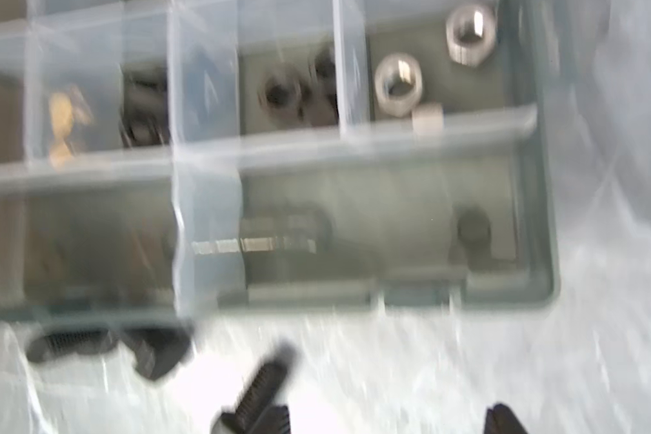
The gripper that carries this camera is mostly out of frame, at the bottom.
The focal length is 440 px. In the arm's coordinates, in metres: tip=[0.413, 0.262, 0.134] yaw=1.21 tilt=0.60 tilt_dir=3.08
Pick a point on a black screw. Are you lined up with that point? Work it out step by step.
Black screw: pixel (234, 424)
Spot straight below the gripper: (429, 318)
Offset right in the image: about -0.092 m
Offset up in the image: about -0.046 m
Image right, in the arm's axes = (cos(yaw), sin(yaw)) = (cos(1.21), sin(1.21)) = (0.353, 0.936)
Image up, in the arm's axes = (-sin(yaw), cos(yaw)) = (-0.936, 0.353)
Move = offset right * image right + offset up * image up = -0.092 * (0.353, 0.936) + (-0.046) * (-0.936, 0.353) = (0.011, -0.102) m
Goal = tip + move = (0.413, 0.262) + (0.011, -0.102) = (0.424, 0.160) m
Distance to move = sqrt(0.011^2 + (-0.102)^2) = 0.103 m
Lined up (within 0.02 m)? 0.103 >= 0.02, so no
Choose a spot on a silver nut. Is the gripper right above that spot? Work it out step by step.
Silver nut: pixel (471, 20)
Spot straight below the gripper: (429, 318)
Offset right in the image: about 0.023 m
Offset up in the image: about 0.136 m
Image right, in the arm's axes = (cos(yaw), sin(yaw)) = (cos(1.21), sin(1.21)) = (0.353, 0.936)
Image up, in the arm's axes = (-sin(yaw), cos(yaw)) = (-0.936, 0.353)
Move = offset right * image right + offset up * image up = 0.023 * (0.353, 0.936) + 0.136 * (-0.936, 0.353) = (-0.119, 0.070) m
Goal = tip + move = (0.413, 0.262) + (-0.119, 0.070) = (0.294, 0.332) m
Distance to move = sqrt((-0.119)^2 + 0.070^2) = 0.138 m
Lined up (within 0.02 m)? 0.138 >= 0.02, so no
